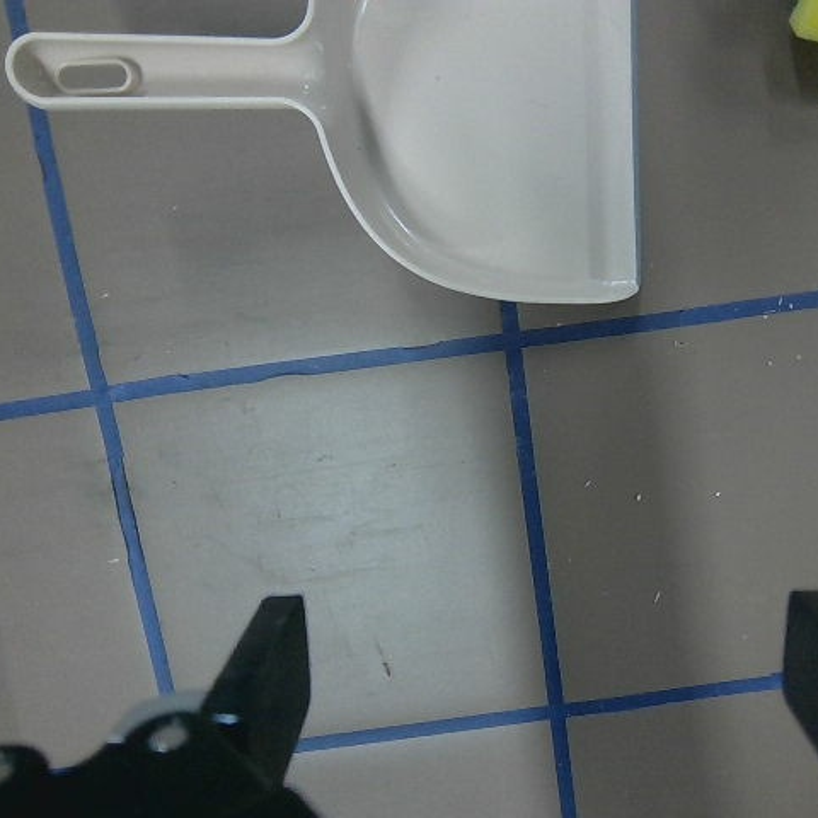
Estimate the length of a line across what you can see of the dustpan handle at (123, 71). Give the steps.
Physical span ≈ 13.1 cm
Edge pixels: (7, 71), (322, 71)
Apparent span = 322 - 7 = 315 px
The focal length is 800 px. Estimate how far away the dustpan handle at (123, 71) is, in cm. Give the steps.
Distance from the camera = focal length * physical span / apparent span = 800 * 13.1 / 315 = 33.3 cm
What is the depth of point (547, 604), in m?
0.488
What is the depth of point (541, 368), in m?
0.460
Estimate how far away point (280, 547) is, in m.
0.476
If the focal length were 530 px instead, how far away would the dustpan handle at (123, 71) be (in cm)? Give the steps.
Distance from the camera = focal length * physical span / apparent span = 530 * 13.1 / 315 = 22.0 cm
